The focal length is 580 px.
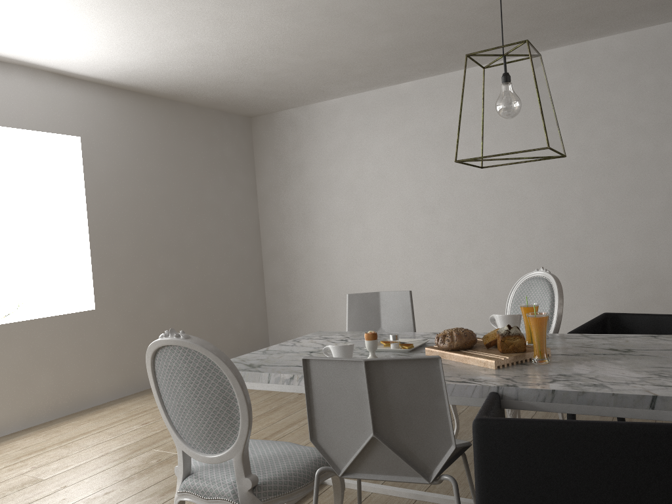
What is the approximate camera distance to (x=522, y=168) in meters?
4.60

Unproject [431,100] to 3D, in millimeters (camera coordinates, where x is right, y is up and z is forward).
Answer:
(813, 1293, 4954)

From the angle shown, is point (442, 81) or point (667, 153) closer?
point (667, 153)

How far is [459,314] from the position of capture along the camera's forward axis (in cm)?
493

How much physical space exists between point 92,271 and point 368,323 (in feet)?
7.29

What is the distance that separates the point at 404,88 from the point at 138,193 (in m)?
2.42

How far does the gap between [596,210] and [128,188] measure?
3.59 meters

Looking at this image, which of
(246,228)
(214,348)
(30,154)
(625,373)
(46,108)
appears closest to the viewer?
(214,348)

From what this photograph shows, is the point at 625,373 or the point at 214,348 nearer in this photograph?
the point at 214,348

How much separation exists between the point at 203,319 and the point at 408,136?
2434 mm

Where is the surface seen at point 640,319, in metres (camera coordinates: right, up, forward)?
(1.40, -0.31, 2.68)

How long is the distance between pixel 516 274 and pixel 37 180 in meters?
3.76

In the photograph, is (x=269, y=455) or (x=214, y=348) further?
(x=269, y=455)

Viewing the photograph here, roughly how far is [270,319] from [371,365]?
4.61 meters

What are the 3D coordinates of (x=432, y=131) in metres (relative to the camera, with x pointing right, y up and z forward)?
(0.83, 1.03, 4.97)

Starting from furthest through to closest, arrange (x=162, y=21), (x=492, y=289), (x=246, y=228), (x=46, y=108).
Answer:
(x=246, y=228)
(x=492, y=289)
(x=46, y=108)
(x=162, y=21)

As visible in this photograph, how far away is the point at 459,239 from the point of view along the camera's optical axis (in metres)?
4.89

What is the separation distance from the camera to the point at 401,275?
17.0 feet

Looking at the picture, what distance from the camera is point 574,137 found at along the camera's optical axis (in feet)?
14.4

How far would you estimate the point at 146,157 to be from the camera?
4.74 metres

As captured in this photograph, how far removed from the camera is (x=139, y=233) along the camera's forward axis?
183 inches

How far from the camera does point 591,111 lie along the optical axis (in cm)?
433

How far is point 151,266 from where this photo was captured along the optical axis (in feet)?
15.5
